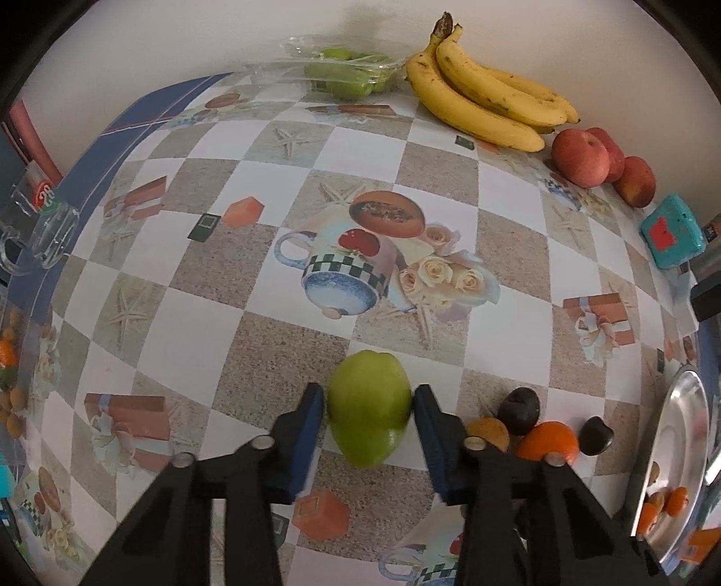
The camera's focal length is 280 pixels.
**Question:** distance camera point (209, 179)
(in millimeters) Roughly is fine.
**Answer:** 186mm

**Question:** Please determine whether point (217, 236) is closer to the camera than point (432, 131). Answer yes or no.
**Answer:** yes

**Question:** Can you tell how far point (361, 401) is from the camera (millimeters)? Roughly is fine.
**Answer:** 110mm

